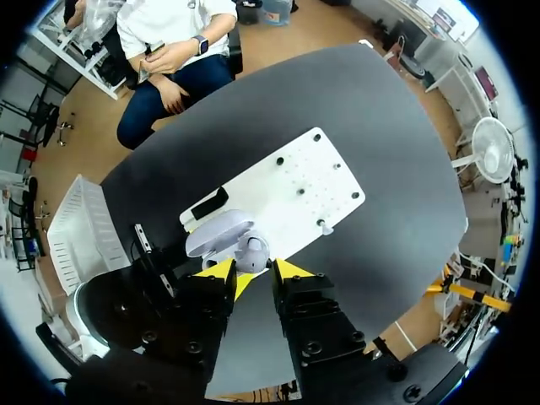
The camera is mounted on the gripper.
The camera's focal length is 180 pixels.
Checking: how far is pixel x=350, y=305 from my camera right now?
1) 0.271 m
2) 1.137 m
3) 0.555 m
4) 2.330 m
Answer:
1)
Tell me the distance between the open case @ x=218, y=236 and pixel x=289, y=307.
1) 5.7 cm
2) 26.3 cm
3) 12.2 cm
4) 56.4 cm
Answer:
1)
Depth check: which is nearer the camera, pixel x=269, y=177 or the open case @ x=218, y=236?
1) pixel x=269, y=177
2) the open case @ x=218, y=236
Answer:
2)
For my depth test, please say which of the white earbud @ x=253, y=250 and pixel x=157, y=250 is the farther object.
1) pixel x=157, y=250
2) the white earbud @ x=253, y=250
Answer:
1)
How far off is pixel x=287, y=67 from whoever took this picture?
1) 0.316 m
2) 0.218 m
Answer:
1)
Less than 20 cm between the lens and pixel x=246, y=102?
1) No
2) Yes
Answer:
1)
